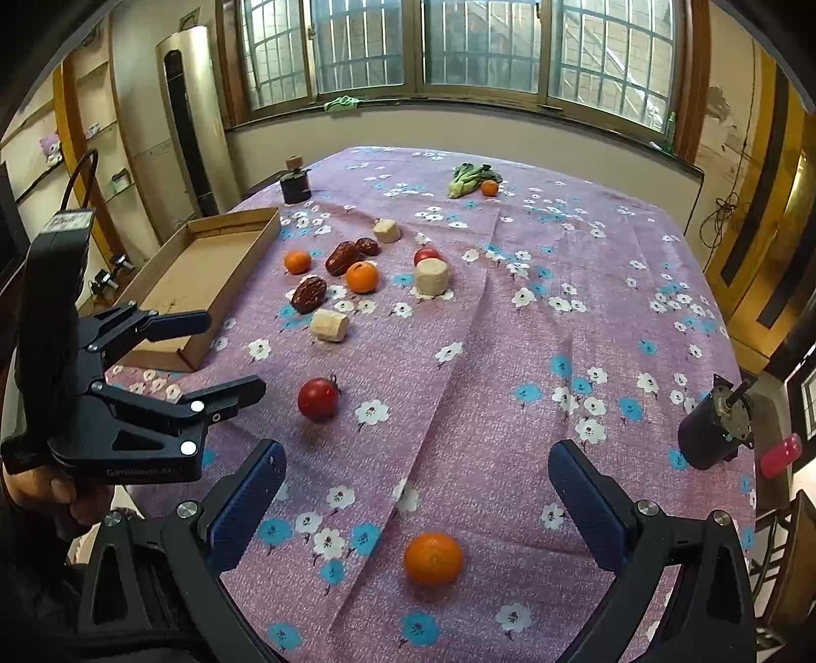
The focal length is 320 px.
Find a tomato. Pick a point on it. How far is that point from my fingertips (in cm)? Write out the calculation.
Where the fingertips would meet: pixel (418, 437), depth ≈ 12.9 cm
Tomato: pixel (319, 398), depth ≈ 22.2 cm
Forward = object depth - fingertip depth = 22.2 - 12.9 = 9.3 cm
Right of the fingertips ≈ -7.2 cm
Down from the fingertips ≈ -0.2 cm
Straight-line distance = √(forward² + right² + down²) = √(9.3² + (-7.2)² + (-0.2)²) = 11.8 cm
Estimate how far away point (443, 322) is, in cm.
30.2
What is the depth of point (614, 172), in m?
0.982
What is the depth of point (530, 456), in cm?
20.9
